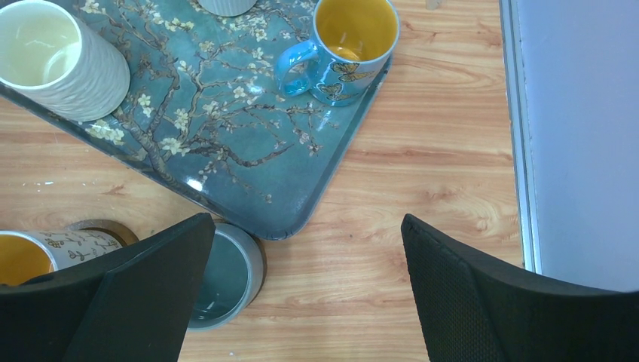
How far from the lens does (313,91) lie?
39.0 cm

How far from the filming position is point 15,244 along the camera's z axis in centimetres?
26.2

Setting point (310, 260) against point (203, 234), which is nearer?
point (203, 234)

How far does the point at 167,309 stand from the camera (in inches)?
4.10

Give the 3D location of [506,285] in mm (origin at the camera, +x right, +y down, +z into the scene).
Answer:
(42, 23, 71)

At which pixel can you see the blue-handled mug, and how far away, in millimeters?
(350,45), 382 millimeters

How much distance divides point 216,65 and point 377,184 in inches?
9.87

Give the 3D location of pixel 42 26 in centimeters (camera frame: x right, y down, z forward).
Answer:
(-28.4, -15.8, 33.2)

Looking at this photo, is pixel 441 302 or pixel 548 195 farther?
pixel 548 195

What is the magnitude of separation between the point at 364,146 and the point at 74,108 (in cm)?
32.9

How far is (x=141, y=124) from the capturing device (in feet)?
1.26

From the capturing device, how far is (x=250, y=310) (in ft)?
1.22

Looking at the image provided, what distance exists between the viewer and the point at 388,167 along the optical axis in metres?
0.41

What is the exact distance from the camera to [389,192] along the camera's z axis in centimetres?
40.9

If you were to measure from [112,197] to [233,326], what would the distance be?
0.675 feet

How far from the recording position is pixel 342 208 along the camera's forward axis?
0.40 meters

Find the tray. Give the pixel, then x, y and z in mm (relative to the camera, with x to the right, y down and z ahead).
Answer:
[249, 151], at (-81, -34, 393)

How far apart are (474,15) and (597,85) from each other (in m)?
0.18
